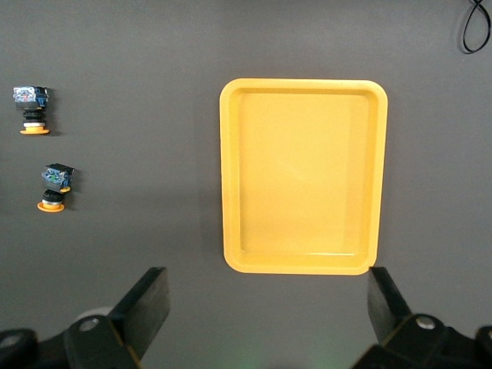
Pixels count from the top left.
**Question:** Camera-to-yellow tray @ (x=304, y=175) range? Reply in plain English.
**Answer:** From the lens, the yellow tray @ (x=304, y=175) is about 58.7 centimeters away.

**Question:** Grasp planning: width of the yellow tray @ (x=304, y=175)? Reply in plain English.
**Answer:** The span of the yellow tray @ (x=304, y=175) from edge to edge is 26.6 centimeters.

